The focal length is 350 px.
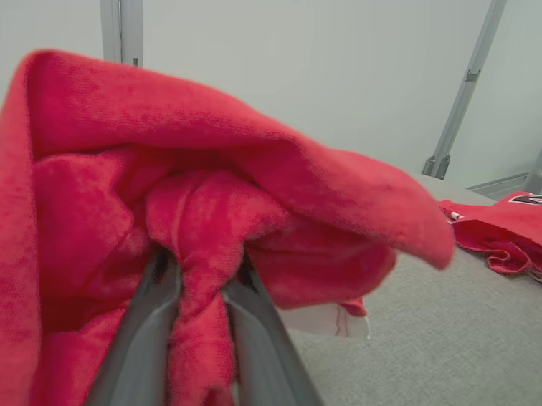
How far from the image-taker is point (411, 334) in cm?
28.6

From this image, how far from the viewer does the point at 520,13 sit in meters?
1.135

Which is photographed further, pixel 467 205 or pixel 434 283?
pixel 467 205

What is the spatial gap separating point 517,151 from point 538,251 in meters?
1.340

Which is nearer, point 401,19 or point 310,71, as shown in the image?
point 310,71

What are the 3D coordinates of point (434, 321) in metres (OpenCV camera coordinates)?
(0.130, 0.096, 0.305)

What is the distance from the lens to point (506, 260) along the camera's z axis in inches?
15.38

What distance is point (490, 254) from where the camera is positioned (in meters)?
0.412

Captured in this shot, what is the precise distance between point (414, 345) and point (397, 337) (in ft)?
0.039

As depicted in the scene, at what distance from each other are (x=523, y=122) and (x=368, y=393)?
153.1 cm

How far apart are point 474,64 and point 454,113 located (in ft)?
0.473

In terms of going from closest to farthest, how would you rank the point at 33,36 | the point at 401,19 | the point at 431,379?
1. the point at 431,379
2. the point at 33,36
3. the point at 401,19

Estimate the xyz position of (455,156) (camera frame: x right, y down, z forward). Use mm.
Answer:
(616, -157, 1319)

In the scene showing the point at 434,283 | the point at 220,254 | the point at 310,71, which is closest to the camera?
the point at 220,254

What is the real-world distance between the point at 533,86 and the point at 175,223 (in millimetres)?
1617

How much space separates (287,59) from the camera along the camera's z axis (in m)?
0.784

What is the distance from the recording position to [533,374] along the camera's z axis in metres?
0.278

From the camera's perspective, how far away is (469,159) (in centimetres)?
137.6

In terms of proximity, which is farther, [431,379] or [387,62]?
[387,62]

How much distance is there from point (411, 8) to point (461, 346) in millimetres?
878

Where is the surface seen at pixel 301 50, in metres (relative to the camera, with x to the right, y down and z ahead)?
(0.062, -0.330, 0.794)

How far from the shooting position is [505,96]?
1300 millimetres

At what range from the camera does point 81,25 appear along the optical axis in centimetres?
53.1
